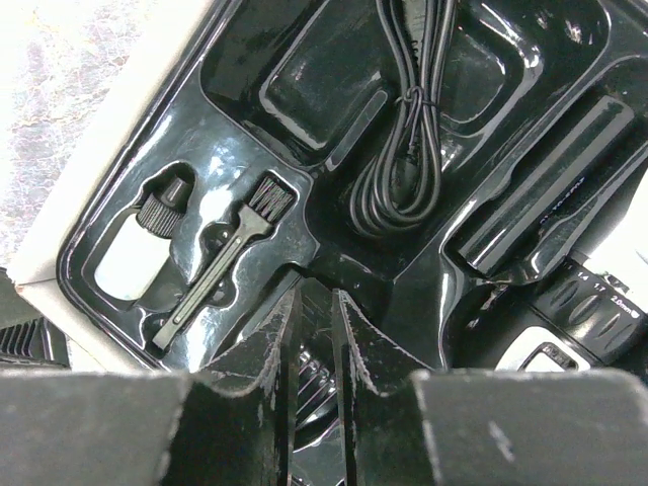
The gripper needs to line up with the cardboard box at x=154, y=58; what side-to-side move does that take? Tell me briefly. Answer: Maybe 53 millimeters left.
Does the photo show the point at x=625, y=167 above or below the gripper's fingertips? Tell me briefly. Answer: The point at x=625, y=167 appears above the gripper's fingertips in the photo.
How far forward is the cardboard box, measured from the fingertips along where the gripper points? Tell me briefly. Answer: The cardboard box: 50 millimeters.
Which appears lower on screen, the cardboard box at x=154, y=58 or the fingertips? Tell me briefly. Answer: The fingertips are lower in the frame.
